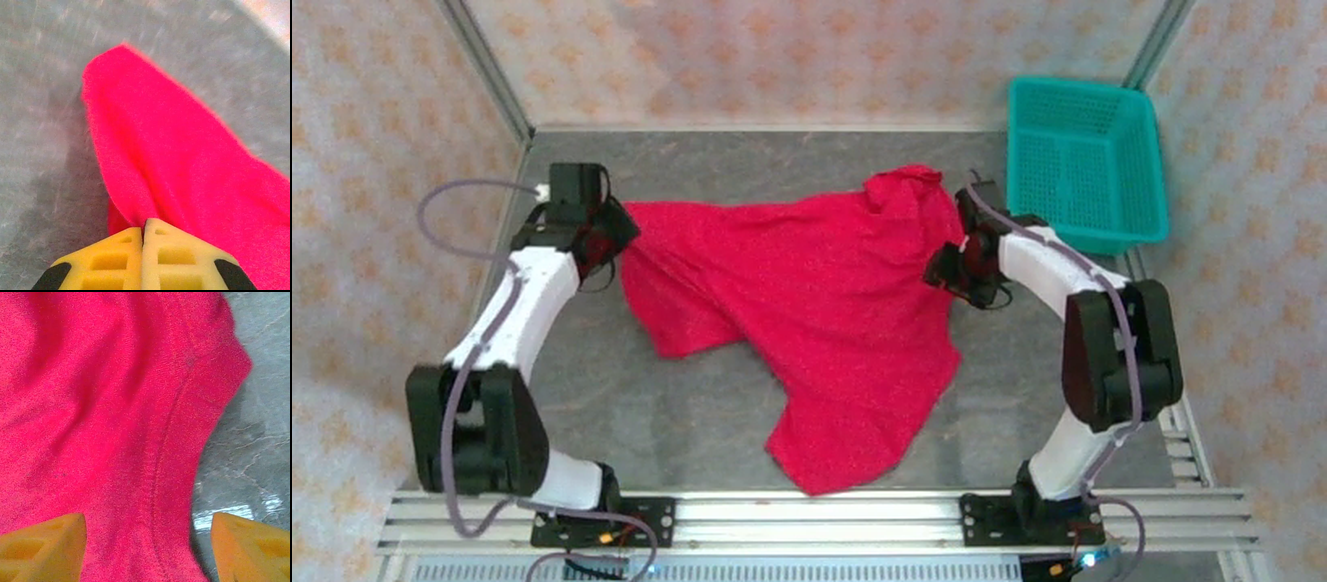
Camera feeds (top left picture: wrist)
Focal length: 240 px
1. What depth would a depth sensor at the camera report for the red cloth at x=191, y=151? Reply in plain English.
Roughly 27.2 centimetres from the viewpoint.
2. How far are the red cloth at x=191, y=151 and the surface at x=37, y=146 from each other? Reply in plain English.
Estimated: 16.2 centimetres.
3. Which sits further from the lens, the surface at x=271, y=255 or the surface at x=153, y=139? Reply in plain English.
The more distant is the surface at x=271, y=255.
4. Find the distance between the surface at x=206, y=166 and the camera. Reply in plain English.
That's 27.5 centimetres.
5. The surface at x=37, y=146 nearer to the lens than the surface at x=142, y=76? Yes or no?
Yes
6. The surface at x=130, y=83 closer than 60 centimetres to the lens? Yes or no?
Yes
